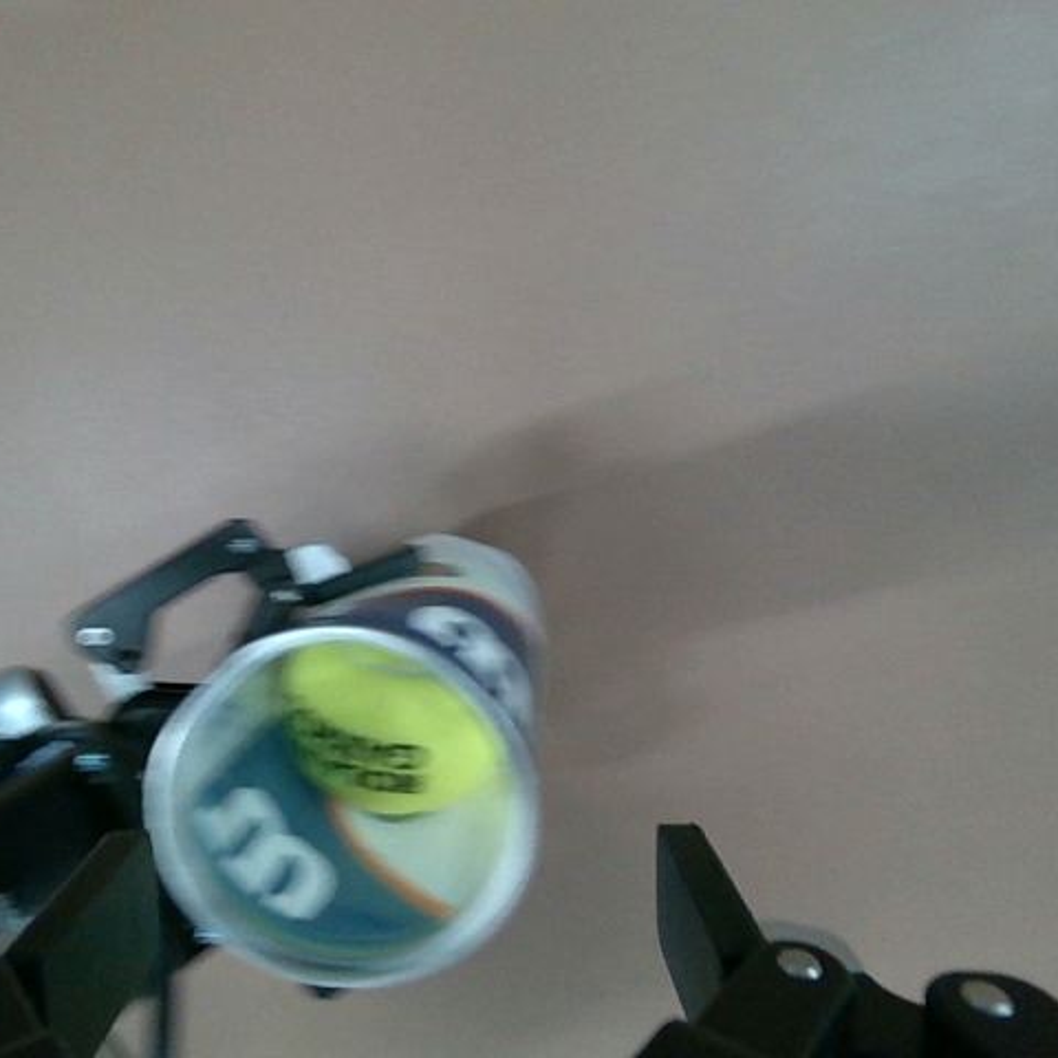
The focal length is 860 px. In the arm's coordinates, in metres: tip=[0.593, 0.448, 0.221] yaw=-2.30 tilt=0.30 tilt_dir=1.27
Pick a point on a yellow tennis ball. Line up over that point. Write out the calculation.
Yellow tennis ball: at (384, 728)
Where the gripper would land: (464, 741)
Offset right in the picture ≈ -0.021 m
Offset up in the picture ≈ 0.000 m
Picture right, in the arm's axes = (cos(yaw), sin(yaw)) = (cos(-2.30), sin(-2.30)) = (-0.666, -0.746)
Picture up, in the arm's axes = (-sin(yaw), cos(yaw)) = (0.746, -0.666)
Move = offset right × picture right + offset up × picture up = -0.021 × (-0.666, -0.746) + 0.000 × (0.746, -0.666) = (0.014, 0.016) m
Goal = tip + move = (0.593, 0.448) + (0.014, 0.016) = (0.607, 0.464) m
Length of the move = √(0.014² + 0.016²) = 0.021 m
Lined up before the move (within 0.02 m)? 0.021 ≥ 0.02, so no
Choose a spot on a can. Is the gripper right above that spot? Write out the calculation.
Can: at (250, 849)
Where the gripper would land: (464, 741)
Offset right in the picture ≈ -0.047 m
Offset up in the picture ≈ -0.023 m
Picture right, in the arm's axes = (cos(yaw), sin(yaw)) = (cos(-2.30), sin(-2.30)) = (-0.666, -0.746)
Picture up, in the arm's axes = (-sin(yaw), cos(yaw)) = (0.746, -0.666)
Move = offset right × picture right + offset up × picture up = -0.047 × (-0.666, -0.746) + (-0.023) × (0.746, -0.666) = (0.014, 0.050) m
Goal = tip + move = (0.593, 0.448) + (0.014, 0.050) = (0.607, 0.498) m
Length of the move = √(0.014² + 0.050²) = 0.052 m
Lined up (within 0.02 m)? 0.052 ≥ 0.02, so no
